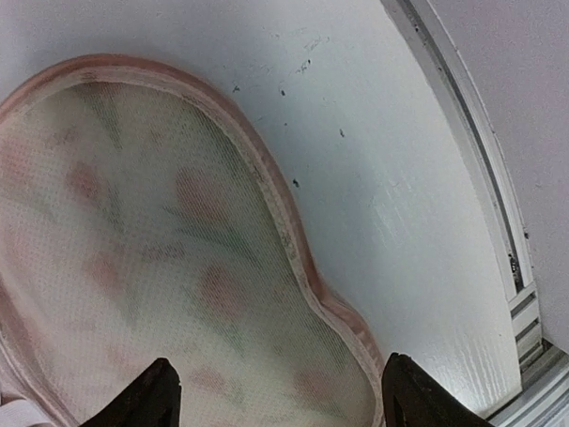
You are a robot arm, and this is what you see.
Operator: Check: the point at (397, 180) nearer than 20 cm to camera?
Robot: yes
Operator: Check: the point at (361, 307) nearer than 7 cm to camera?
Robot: no
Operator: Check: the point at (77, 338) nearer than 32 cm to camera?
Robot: yes
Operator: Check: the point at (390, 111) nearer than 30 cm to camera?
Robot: yes
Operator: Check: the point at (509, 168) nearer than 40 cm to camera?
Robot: yes
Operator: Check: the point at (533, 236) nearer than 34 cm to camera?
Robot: yes
